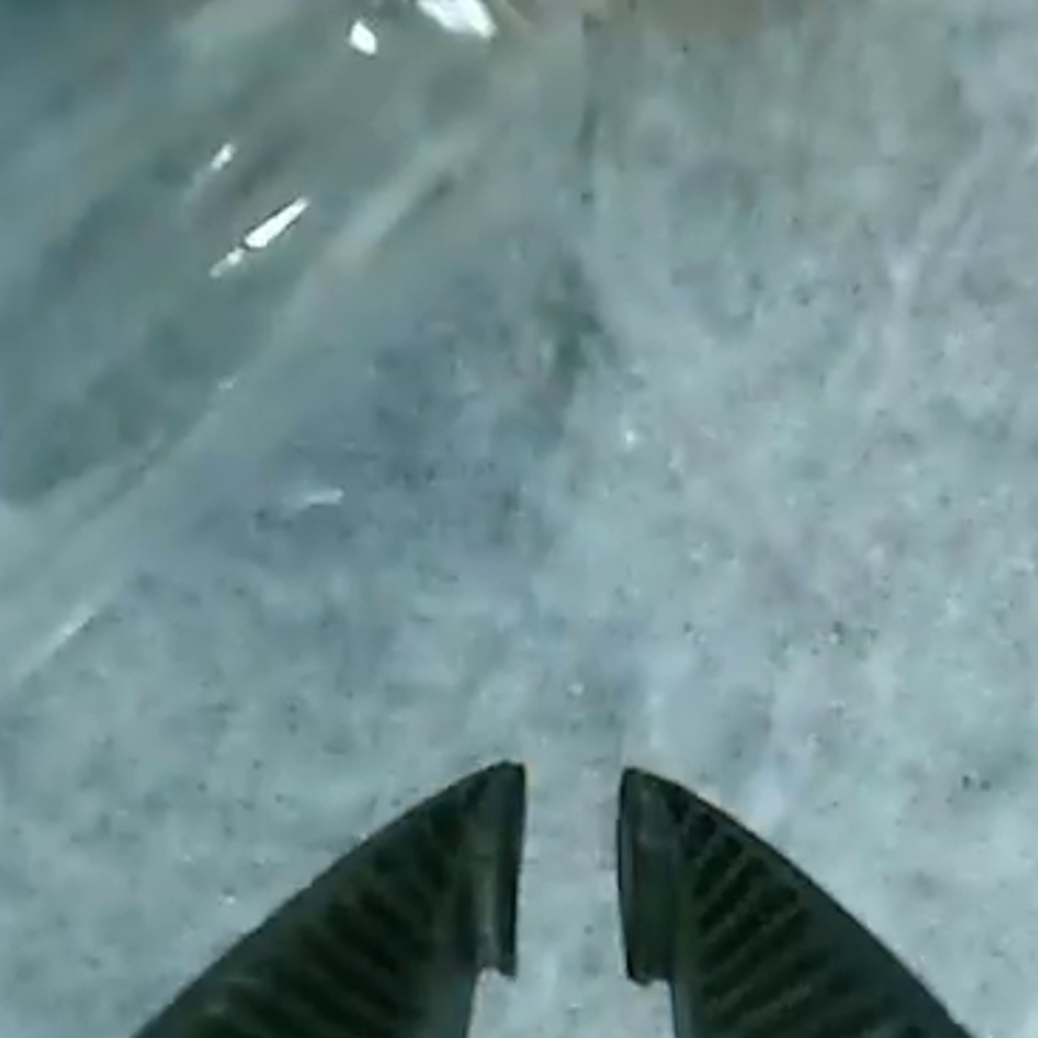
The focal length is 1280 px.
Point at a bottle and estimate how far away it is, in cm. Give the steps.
Position in the image: (15, 370)
Edge pixels: (14, 87), (307, 395)
Span in the image = √((307 − 14)² + (395 − 87)²) = 425 px
Physical span ≈ 4.7 cm
Distance = focal length × physical span ÷ span in the image = 1280 × 4.7 ÷ 425 = 14.2 cm
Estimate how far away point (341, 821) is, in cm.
15.7
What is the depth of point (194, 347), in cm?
15.1
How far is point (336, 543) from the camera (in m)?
0.155
